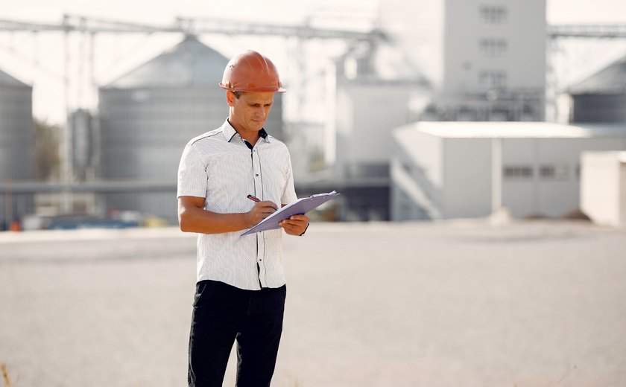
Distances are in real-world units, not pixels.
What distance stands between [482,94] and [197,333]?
160ft

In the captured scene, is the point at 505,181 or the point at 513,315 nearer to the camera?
the point at 513,315

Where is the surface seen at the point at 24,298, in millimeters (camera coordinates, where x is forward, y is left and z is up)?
(12219, 4424, -1608)

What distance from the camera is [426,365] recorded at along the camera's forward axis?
26.0ft

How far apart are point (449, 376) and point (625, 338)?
8.72ft

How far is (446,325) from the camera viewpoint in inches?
384

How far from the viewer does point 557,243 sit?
1897cm

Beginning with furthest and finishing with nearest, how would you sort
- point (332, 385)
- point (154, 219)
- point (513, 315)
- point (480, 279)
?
point (154, 219) > point (480, 279) > point (513, 315) > point (332, 385)

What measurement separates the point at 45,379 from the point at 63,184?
38.4 m

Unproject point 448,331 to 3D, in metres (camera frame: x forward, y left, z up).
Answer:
(9.41, -1.60, -1.63)

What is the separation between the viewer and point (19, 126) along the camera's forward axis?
155 feet

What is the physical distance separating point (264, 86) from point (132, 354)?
5816 millimetres

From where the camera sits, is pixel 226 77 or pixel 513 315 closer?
pixel 226 77

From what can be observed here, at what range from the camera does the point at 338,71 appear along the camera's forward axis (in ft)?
174

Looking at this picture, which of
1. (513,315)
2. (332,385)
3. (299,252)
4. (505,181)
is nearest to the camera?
(332,385)

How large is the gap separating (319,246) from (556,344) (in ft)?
33.1

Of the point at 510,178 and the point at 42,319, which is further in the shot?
the point at 510,178

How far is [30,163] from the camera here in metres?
47.6

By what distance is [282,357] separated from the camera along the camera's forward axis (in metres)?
8.38

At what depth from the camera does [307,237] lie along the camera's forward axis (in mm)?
20625

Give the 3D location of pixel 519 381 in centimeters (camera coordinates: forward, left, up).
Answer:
(721, -187, -170)

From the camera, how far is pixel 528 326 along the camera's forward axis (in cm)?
961

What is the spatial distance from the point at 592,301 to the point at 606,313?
88 cm
